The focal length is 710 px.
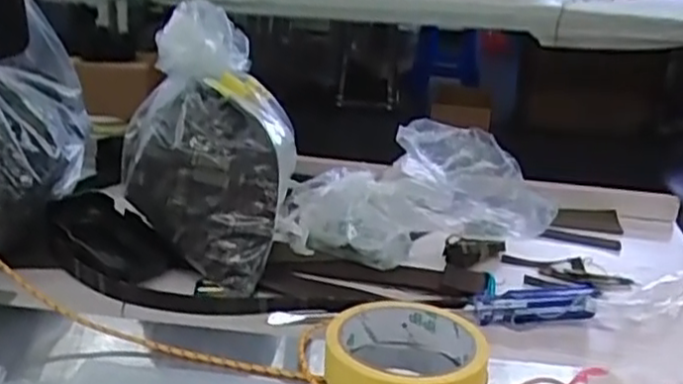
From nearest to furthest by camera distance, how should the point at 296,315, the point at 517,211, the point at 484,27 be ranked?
the point at 296,315 → the point at 517,211 → the point at 484,27

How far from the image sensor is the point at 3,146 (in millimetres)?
484

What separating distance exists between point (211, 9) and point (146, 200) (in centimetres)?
16.1

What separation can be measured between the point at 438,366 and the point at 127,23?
92.23 inches

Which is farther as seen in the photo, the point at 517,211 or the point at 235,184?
the point at 517,211

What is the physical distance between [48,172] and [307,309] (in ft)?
0.70

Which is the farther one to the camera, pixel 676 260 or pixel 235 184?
pixel 676 260

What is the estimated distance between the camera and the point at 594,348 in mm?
490

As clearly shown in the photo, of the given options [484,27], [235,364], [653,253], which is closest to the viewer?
[235,364]

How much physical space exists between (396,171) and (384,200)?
0.099 feet

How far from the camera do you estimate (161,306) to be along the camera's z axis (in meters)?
0.48

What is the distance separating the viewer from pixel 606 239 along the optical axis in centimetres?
63.5

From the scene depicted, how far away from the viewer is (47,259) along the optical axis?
0.53 meters

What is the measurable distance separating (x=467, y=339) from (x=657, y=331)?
169 millimetres

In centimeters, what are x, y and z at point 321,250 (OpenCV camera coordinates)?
(-1.6, 4.6, 55.6)

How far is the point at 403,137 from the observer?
0.59 m

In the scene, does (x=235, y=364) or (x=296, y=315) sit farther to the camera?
(x=296, y=315)

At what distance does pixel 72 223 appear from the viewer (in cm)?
55.1

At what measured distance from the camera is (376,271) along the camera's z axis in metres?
0.54

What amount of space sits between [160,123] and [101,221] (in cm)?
10.7

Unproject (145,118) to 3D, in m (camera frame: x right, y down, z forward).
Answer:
(-0.147, -0.055, 0.530)

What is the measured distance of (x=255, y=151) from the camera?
1.659 ft

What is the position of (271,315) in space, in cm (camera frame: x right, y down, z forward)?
(-4.7, 8.4, 48.1)
